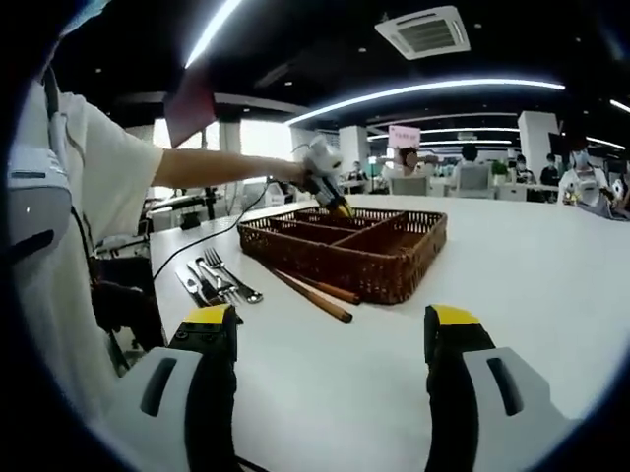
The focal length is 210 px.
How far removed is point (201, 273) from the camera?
28.3 cm

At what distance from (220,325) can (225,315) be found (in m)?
0.012

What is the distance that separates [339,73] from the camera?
9.831 feet

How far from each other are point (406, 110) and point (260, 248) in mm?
5320

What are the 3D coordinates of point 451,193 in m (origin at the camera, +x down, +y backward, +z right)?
(-0.322, -2.238, 1.548)

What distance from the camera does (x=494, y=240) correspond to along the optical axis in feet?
1.074

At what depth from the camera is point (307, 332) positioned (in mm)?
167

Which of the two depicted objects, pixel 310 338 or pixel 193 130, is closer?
pixel 310 338

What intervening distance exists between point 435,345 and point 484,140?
558.0cm

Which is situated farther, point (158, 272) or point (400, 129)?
point (400, 129)

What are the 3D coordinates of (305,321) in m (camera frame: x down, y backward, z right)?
(0.099, -0.184, -0.020)

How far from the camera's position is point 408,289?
0.647ft

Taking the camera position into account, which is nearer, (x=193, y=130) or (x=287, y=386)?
(x=287, y=386)

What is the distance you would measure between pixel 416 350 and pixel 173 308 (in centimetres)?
26.8

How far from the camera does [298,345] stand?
15.1 cm

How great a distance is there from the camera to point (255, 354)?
13.9cm

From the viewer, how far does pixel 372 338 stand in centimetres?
15.5

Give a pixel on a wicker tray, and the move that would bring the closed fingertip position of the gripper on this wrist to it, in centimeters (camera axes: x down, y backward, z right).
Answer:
(346, 241), offset (-2.7, -14.0, 1.4)
